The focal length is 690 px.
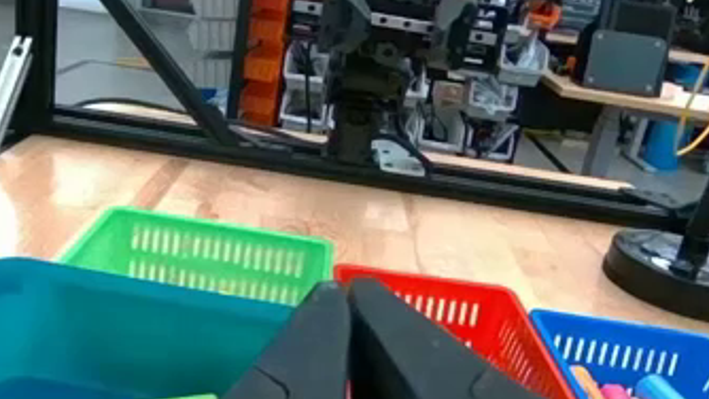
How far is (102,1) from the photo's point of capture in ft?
2.30

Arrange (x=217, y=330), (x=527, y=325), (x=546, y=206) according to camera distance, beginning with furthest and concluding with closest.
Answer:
(x=546, y=206) > (x=527, y=325) > (x=217, y=330)

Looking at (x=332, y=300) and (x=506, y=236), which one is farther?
(x=506, y=236)

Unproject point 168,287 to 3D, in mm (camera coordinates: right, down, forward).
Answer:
(-93, 44, 338)

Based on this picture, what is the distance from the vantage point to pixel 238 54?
247.6 cm

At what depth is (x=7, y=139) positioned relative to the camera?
70.7cm

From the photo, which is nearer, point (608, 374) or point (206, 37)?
point (608, 374)

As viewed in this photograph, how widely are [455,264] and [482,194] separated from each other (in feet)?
0.60

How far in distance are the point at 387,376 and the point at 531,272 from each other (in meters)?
0.56

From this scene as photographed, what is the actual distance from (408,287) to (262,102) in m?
2.15

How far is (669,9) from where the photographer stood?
2.33 metres

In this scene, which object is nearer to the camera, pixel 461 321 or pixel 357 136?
pixel 461 321

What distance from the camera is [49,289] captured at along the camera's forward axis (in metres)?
0.34

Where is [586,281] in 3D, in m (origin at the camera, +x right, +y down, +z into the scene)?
(0.198, 0.071, 0.630)

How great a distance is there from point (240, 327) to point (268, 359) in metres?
0.27

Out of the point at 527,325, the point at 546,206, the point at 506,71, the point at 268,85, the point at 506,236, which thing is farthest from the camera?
the point at 268,85

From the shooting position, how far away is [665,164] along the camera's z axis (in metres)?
3.73

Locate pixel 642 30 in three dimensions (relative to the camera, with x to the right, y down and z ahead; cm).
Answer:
(91.2, -54.1, 234.2)

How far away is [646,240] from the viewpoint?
665 millimetres

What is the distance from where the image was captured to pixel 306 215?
65.7cm

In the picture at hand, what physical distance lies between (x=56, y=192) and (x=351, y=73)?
310mm

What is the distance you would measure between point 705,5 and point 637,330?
4.08m

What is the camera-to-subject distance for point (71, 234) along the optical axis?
52.7cm
